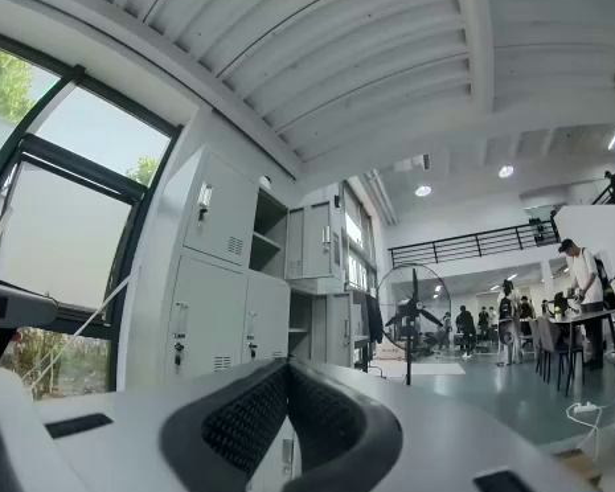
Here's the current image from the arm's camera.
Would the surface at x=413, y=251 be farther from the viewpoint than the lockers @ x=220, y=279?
yes
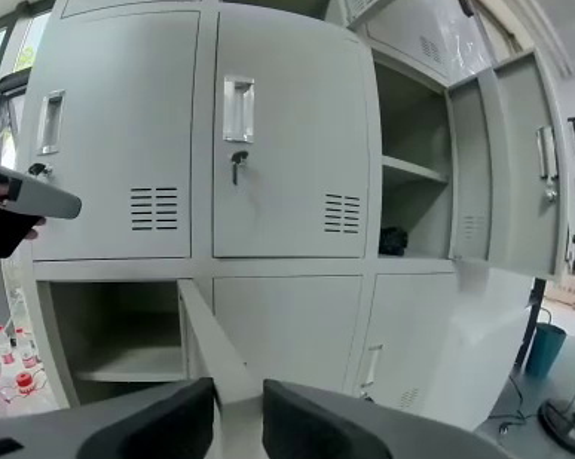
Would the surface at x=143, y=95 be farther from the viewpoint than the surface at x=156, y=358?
no
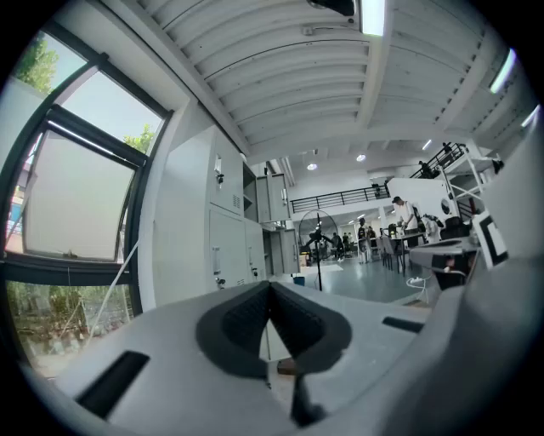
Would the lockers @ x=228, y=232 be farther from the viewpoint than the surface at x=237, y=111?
no
